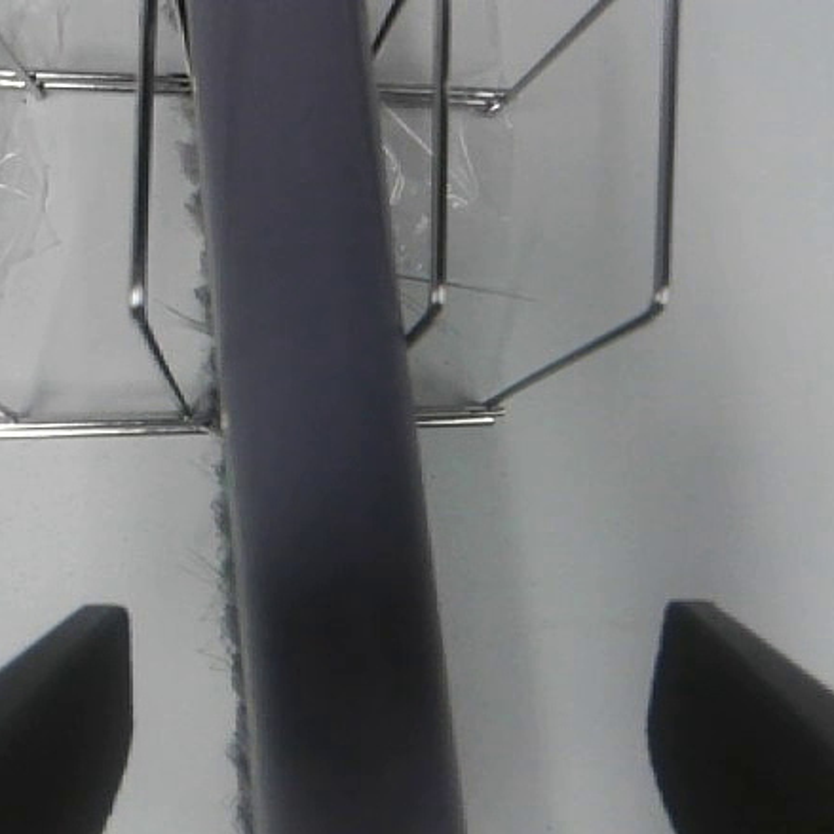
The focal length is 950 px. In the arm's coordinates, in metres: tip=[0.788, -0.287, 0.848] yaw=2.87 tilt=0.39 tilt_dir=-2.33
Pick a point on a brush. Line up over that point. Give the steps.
Brush: at (325, 572)
Going straight down, the gripper lands at: (368, 638)
Offset right in the picture ≈ -0.006 m
Offset up in the picture ≈ 0.009 m
Picture right, in the arm's axes = (cos(yaw), sin(yaw)) = (cos(2.87), sin(2.87)) = (-0.963, 0.268)
Picture up, in the arm's axes = (-sin(yaw), cos(yaw)) = (-0.268, -0.963)
Move = offset right · picture right + offset up · picture up = -0.006 · (-0.963, 0.268) + 0.009 · (-0.268, -0.963) = (0.003, -0.010) m
Target = tip + move = (0.788, -0.287) + (0.003, -0.010) = (0.791, -0.297) m
Distance to move = √(0.003² + (-0.010)²) = 0.010 m
Lined up to begin with (within 0.02 m)? 0.010 < 0.02, so yes
